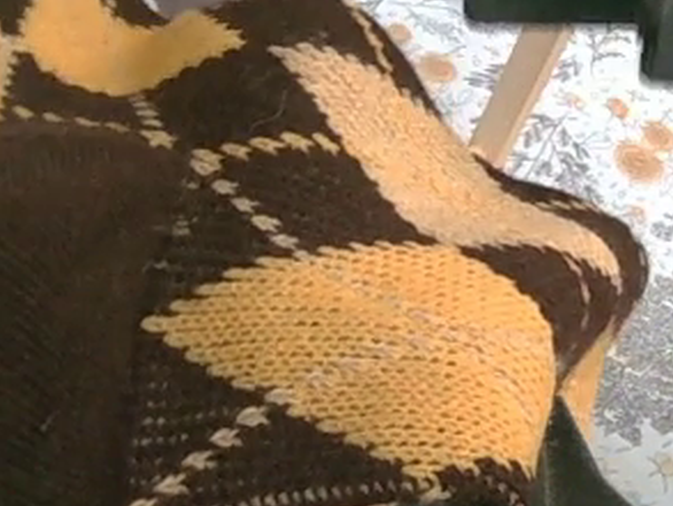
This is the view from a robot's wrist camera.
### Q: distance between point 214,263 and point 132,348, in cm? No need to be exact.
1 centimetre

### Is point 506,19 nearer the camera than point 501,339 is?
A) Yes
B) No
B)

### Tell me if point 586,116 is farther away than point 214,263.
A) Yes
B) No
A)

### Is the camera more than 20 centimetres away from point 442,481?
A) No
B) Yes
A)

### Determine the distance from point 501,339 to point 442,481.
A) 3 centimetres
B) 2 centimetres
B)

